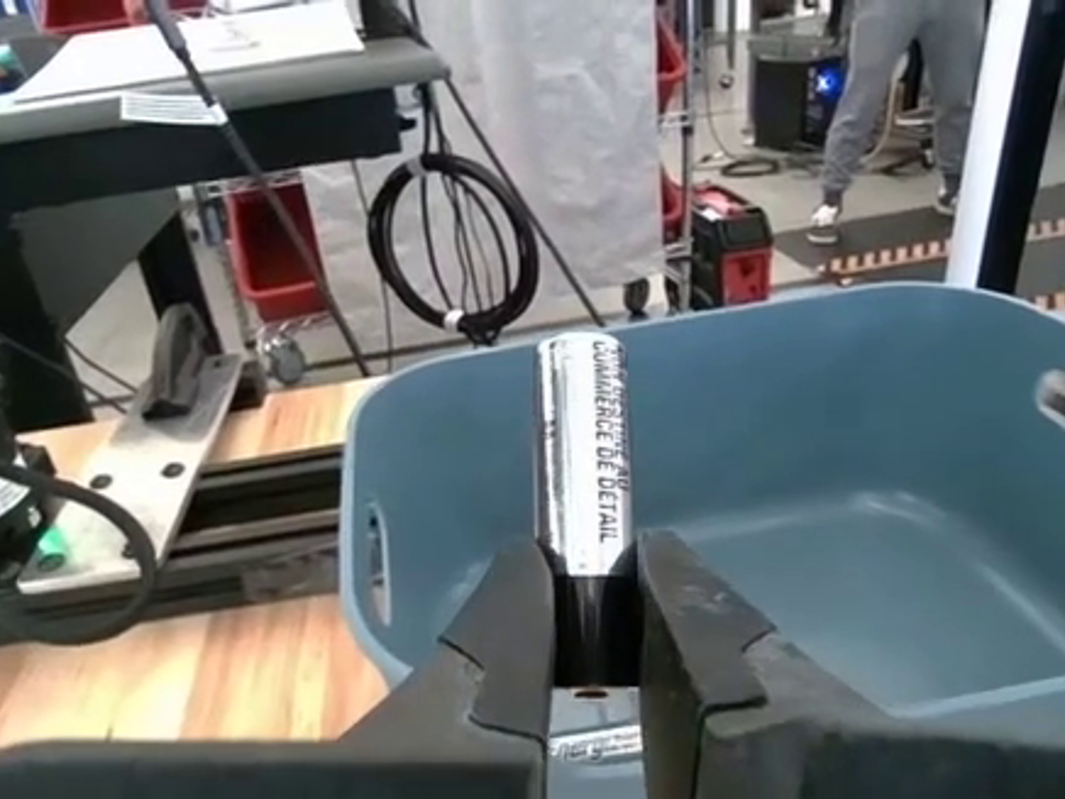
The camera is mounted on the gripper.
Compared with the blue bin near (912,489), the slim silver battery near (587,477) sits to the left in the photo.
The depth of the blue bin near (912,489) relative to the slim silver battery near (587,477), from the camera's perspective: farther.
